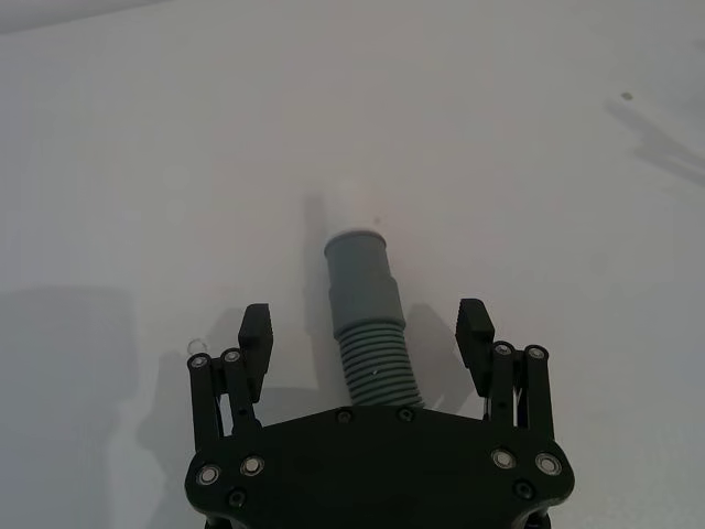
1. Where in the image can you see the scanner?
The camera can't see the scanner from here.
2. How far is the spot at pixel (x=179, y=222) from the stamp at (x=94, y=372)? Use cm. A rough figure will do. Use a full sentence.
I don't see any stamp in this image.
3. Point to the table, then give the depth in cm.
(x=132, y=165), 20 cm
